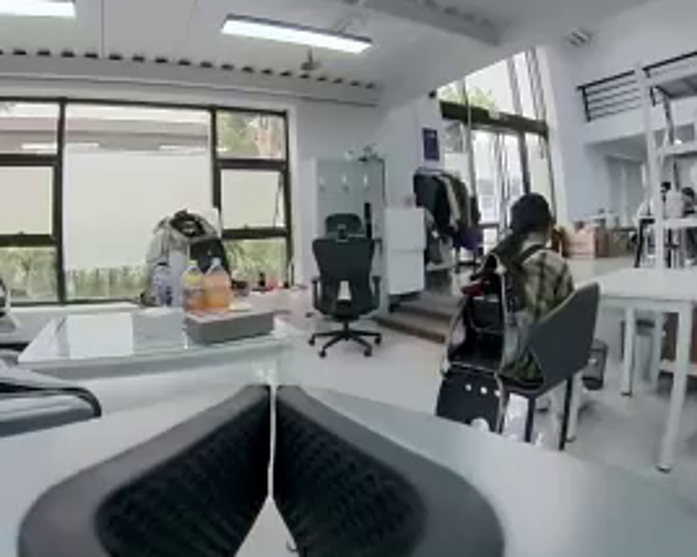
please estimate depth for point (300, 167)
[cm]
Approximately 448.6 centimetres.
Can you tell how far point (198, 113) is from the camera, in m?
Approximately 3.959 metres.
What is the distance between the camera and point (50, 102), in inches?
Approximately 120.6 inches.
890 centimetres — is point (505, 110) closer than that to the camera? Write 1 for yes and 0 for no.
1
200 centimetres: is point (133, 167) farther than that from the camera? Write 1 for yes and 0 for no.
1
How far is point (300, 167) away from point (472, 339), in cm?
Approximately 336.8 centimetres.
